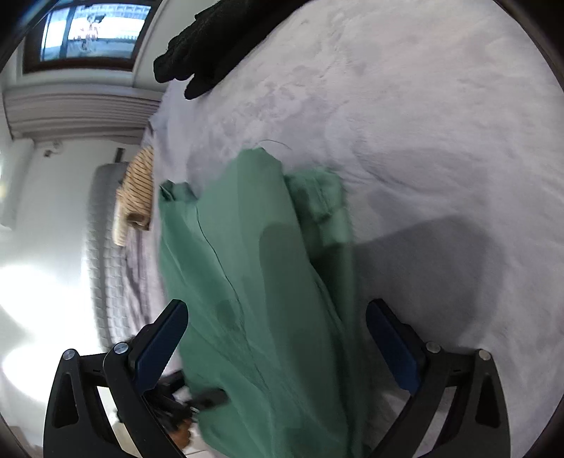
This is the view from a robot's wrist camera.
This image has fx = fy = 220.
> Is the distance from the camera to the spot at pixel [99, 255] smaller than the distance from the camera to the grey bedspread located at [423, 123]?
No
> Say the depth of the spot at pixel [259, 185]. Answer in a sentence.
The image puts the spot at pixel [259, 185] at a depth of 8.8cm.
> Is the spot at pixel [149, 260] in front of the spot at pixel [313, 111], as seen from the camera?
No
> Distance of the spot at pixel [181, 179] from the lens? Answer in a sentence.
The image puts the spot at pixel [181, 179] at a depth of 36.5cm.
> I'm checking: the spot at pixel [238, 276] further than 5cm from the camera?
Yes
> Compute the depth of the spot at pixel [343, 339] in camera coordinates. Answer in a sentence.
Seen from the camera, the spot at pixel [343, 339] lies at a depth of 9.3cm.
